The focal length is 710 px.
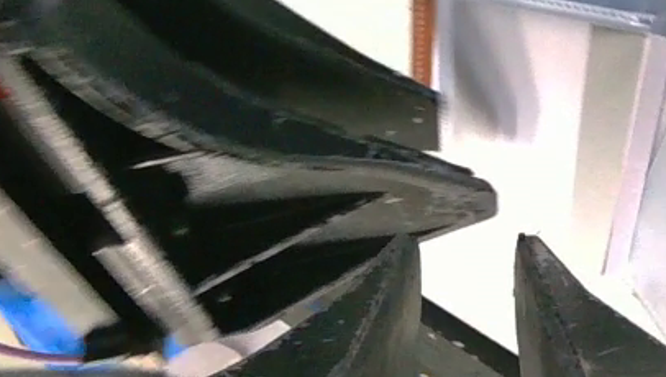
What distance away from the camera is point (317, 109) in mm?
191

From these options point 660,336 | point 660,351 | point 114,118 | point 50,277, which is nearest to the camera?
point 660,351

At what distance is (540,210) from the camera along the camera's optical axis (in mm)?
227

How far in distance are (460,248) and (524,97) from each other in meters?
0.111

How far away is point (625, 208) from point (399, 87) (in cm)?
7.4

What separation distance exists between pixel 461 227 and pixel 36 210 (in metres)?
0.100

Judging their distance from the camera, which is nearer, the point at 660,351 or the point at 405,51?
the point at 660,351

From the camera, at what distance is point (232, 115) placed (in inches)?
5.78

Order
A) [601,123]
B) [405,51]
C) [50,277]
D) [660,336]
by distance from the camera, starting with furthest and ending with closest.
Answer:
[405,51] → [660,336] → [601,123] → [50,277]

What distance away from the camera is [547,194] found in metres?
0.217

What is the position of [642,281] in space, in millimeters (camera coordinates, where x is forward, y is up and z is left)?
(199, -28, -92)

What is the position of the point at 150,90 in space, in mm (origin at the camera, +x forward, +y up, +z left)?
(131, 17, 31)

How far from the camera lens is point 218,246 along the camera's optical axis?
17.2 cm

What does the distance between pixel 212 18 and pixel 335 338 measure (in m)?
0.101

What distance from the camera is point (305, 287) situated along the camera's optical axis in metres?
0.188

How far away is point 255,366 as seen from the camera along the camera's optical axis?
82mm

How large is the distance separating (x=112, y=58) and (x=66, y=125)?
0.014 metres

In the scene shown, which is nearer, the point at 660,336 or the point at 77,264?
the point at 77,264

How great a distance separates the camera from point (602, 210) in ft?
0.657

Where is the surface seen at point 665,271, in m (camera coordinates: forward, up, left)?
(0.186, -0.024, -0.093)

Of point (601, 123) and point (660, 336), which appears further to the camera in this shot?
point (660, 336)

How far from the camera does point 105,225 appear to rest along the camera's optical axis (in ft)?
0.500

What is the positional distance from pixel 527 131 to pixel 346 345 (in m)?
0.135
